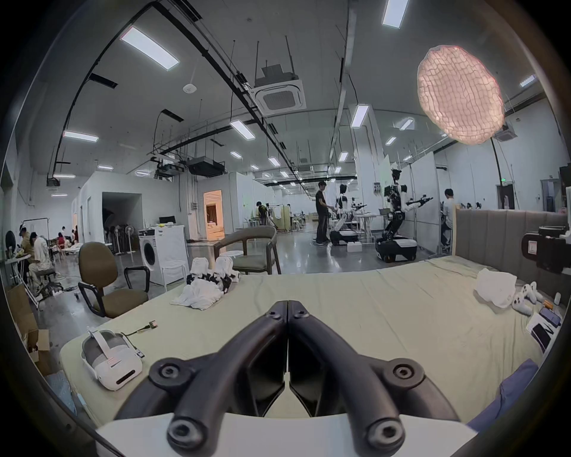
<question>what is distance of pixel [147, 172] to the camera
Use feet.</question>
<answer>Estimated at 19.2 feet.</answer>
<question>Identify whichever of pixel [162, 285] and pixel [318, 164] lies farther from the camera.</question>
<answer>Pixel [318, 164] is farther.</answer>
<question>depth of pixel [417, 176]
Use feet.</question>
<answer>About 8.4 feet.</answer>
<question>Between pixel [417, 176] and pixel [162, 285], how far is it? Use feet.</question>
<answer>Best guess: 15.9 feet.</answer>
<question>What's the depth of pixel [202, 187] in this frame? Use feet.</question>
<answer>I'd estimate 23.9 feet.</answer>
